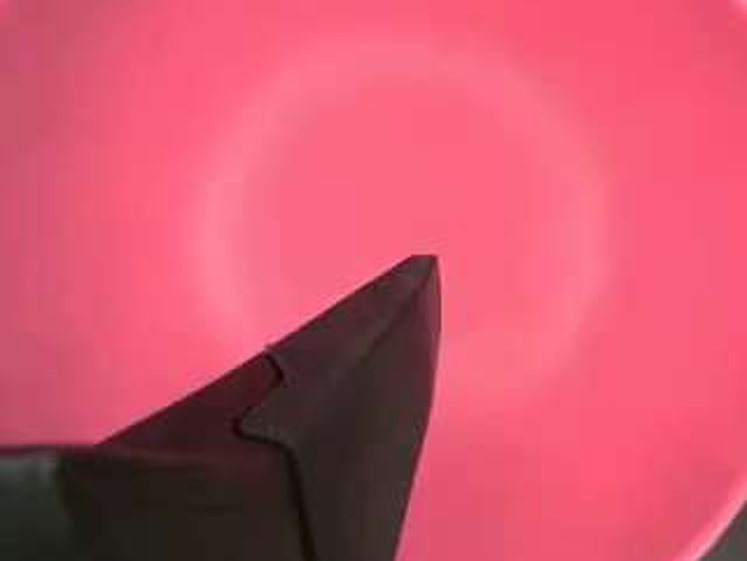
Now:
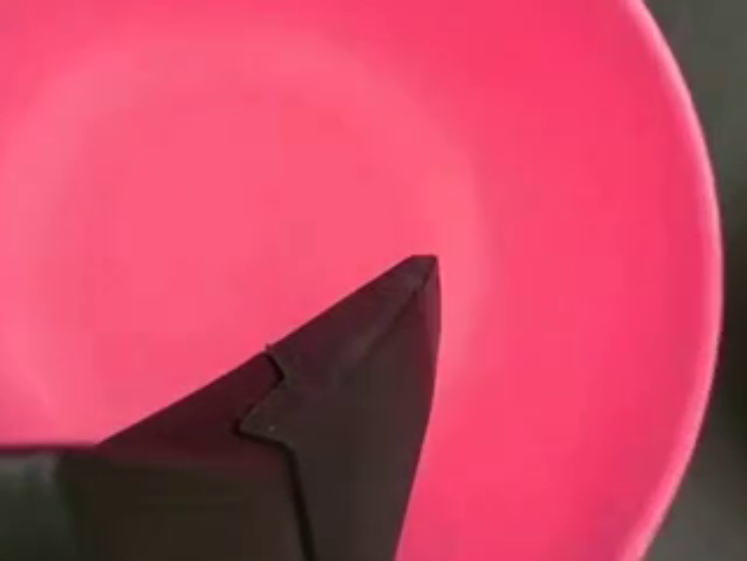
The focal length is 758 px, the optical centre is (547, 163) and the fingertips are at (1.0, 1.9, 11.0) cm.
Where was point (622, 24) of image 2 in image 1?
[741, 32]
